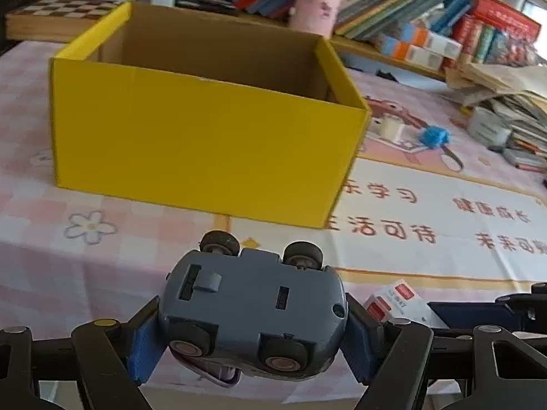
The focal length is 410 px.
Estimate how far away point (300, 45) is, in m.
0.456
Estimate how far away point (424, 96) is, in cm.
77.5
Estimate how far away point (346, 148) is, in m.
0.307
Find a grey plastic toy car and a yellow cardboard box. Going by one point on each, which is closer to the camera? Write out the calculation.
Grey plastic toy car: pixel (254, 311), depth ≈ 11.7 cm
Yellow cardboard box: pixel (174, 106), depth ≈ 28.1 cm
Compare the depths: 11.7 < 28.1
Closer to the camera: grey plastic toy car
